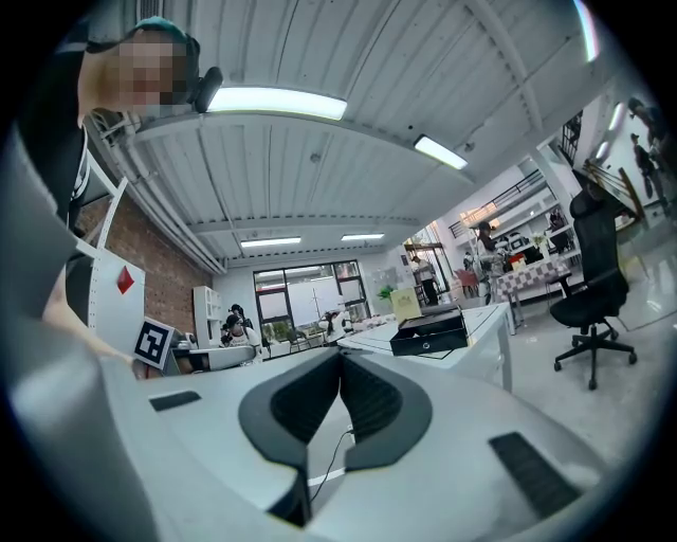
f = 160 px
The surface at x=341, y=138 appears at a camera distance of 1733 millimetres.
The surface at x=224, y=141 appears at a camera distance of 1325 millimetres.
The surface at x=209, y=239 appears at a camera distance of 2999 millimetres.
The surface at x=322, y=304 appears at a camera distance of 4708 millimetres.
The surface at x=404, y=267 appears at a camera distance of 5337 millimetres.
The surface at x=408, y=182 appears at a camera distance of 2829 millimetres.
